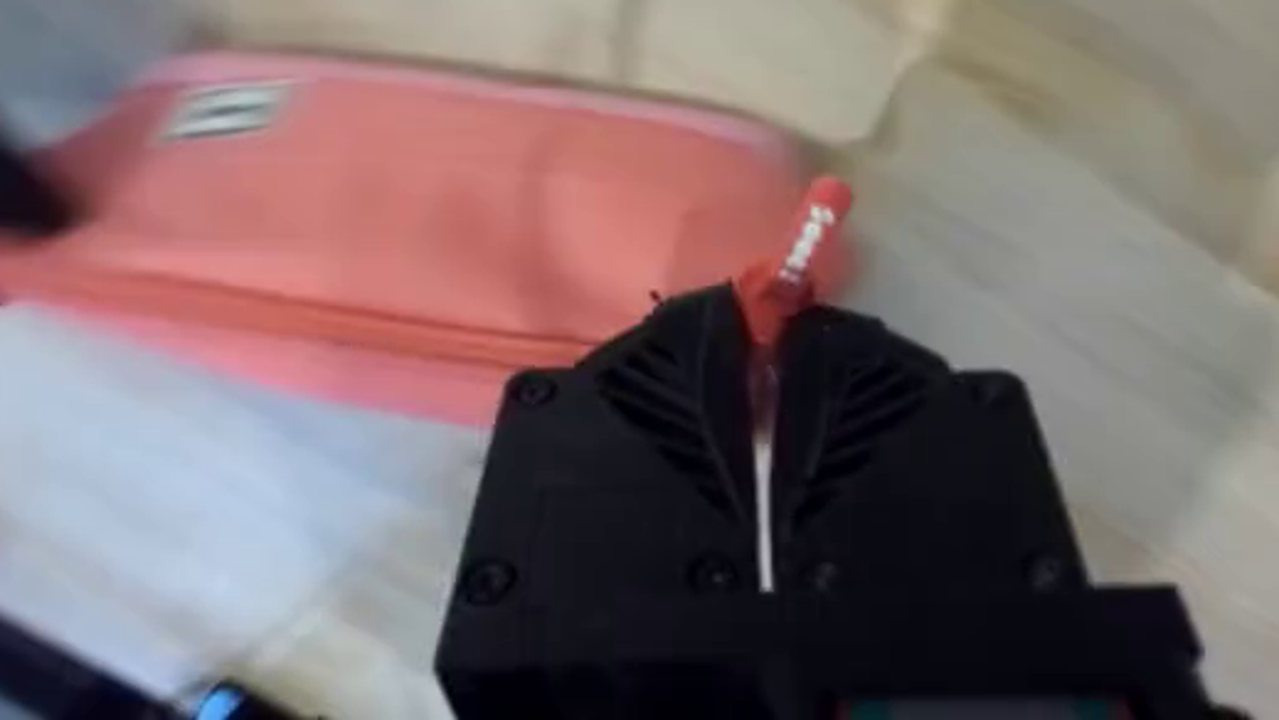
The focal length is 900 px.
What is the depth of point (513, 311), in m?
0.221
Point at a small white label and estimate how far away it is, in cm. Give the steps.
Pixel: (227, 107)
Endpoints: (176, 115), (281, 104)
Apparent size = sqrt((281 - 176)^2 + (115 - 104)^2) = 106 px
Real size ≈ 3.0 cm
Distance from the camera = focal length * real size / apparent size = 900 * 3.0 / 106 = 25.5 cm
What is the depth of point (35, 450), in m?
0.374
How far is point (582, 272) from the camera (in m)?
0.225
